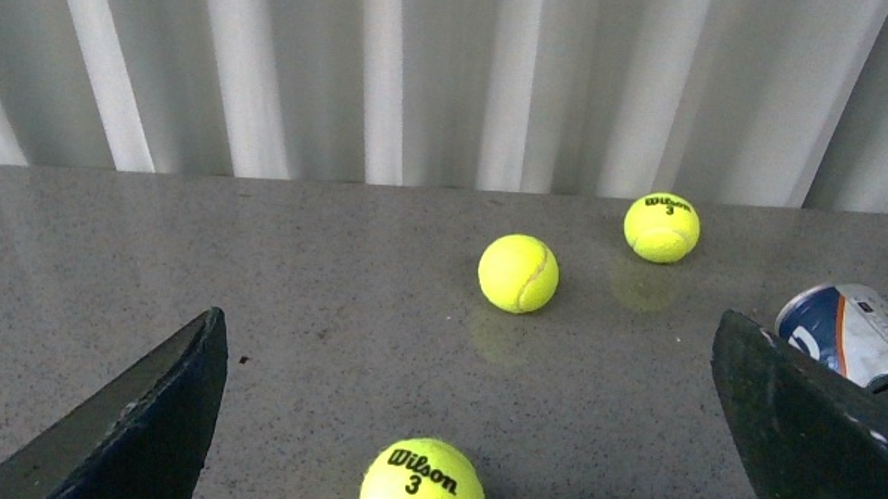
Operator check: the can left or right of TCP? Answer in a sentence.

The answer is right.

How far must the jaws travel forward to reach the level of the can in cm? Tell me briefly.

About 20.2 cm, forward only.

